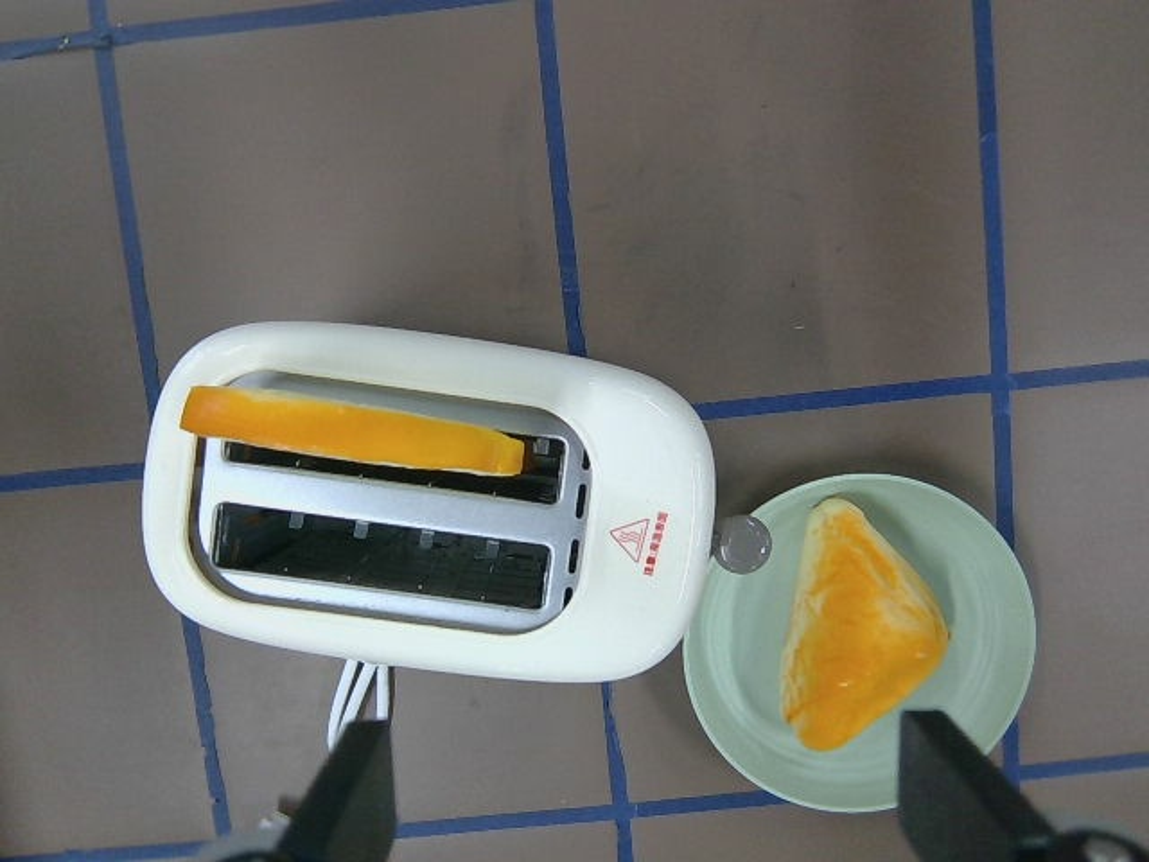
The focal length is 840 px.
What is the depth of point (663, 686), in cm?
49.8
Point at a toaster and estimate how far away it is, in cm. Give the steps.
Position in the image: (561, 573)
Edge pixels: (146, 467), (711, 535)
Apparent size = sqrt((711 - 146)^2 + (535 - 467)^2) = 569 px
True size: about 21.8 cm
Depth = focal length * true size / apparent size = 840 * 21.8 / 569 = 32.2 cm
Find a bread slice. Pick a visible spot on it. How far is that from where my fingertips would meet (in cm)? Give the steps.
Where the fingertips would meet: at (639, 731), depth: about 16.0 cm
Bread slice: at (868, 638), depth: about 44.2 cm
Ahead = object depth - fingertip depth = 44.2 - 16.0 = 28.2 cm
Right of the fingertips: about 14.2 cm
Down from the fingertips: about 5.2 cm
Total distance = sqrt(ahead^2 + right^2 + down^2) = sqrt(28.2^2 + 14.2^2 + 5.2^2) = 32.0 cm
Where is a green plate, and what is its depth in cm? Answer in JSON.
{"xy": [731, 650], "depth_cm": 49.1}
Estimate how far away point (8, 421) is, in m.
0.48
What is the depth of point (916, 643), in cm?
44.3
